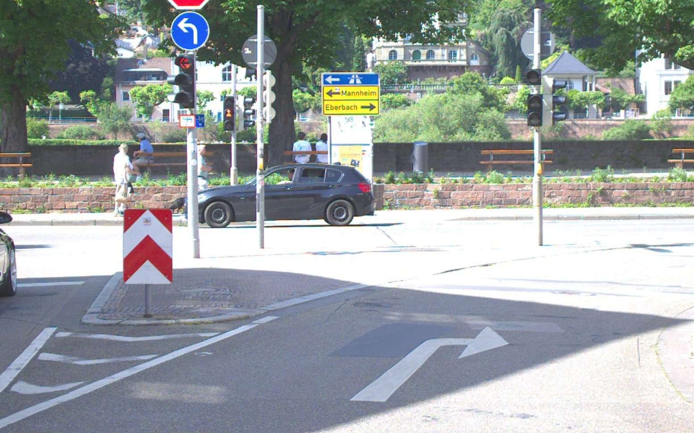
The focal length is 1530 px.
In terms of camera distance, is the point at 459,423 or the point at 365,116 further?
the point at 365,116

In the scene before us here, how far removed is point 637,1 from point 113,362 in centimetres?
3512

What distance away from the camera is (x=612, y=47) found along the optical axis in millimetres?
52296

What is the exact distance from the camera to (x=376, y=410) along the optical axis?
33.5 feet

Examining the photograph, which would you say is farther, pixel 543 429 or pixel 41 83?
pixel 41 83

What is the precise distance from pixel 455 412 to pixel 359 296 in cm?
822

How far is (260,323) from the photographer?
15.1 metres

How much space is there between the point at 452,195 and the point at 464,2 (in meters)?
5.92

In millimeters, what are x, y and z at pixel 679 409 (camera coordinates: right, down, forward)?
(2256, 1302, 10394)

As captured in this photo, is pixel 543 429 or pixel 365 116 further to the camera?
pixel 365 116

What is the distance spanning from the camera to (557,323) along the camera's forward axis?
51.7 feet

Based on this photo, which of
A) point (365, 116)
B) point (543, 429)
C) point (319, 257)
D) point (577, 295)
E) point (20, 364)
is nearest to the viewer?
point (543, 429)

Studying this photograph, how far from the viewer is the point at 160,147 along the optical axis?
41.4 meters

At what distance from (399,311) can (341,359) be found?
368 centimetres

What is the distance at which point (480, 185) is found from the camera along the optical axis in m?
39.9

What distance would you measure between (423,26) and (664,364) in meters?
30.5

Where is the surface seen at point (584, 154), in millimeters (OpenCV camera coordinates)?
(7763, -2016, 49921)

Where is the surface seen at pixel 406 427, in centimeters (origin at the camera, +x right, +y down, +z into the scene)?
(37, 131, 958)

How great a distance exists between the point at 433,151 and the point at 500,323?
26150mm

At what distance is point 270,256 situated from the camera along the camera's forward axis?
77.3 feet

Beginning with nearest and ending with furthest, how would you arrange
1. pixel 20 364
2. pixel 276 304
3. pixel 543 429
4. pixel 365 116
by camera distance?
pixel 543 429, pixel 20 364, pixel 276 304, pixel 365 116

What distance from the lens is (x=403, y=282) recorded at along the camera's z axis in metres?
19.9

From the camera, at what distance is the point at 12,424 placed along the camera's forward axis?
948cm
